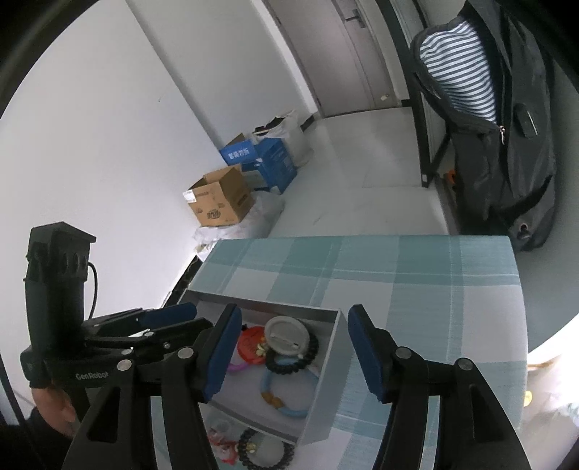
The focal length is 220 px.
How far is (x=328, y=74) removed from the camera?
1.68 metres

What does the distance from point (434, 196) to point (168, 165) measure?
48.55 inches

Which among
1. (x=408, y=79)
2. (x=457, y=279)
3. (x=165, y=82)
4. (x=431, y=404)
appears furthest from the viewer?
(x=165, y=82)

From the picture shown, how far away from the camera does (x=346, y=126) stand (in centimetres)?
169.0

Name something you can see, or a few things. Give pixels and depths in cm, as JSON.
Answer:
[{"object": "white badge", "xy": [287, 336], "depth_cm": 18.8}, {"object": "tray", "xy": [328, 380], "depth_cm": 12.5}]

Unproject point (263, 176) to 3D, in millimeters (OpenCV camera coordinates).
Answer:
(-180, -413, 1194)

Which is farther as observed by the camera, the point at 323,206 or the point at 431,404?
the point at 323,206

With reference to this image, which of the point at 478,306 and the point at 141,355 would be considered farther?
the point at 478,306

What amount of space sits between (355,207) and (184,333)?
3.026 feet

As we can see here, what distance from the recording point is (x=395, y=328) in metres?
0.18

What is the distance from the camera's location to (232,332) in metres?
0.10

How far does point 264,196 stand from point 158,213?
546 millimetres

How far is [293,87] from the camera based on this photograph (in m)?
1.76

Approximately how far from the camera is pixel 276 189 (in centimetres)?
123.9

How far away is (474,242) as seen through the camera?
0.19 m

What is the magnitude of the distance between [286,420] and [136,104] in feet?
4.06

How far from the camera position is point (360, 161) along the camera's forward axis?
3.935 ft

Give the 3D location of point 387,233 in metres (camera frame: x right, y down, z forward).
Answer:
(0.343, -0.066, 0.785)
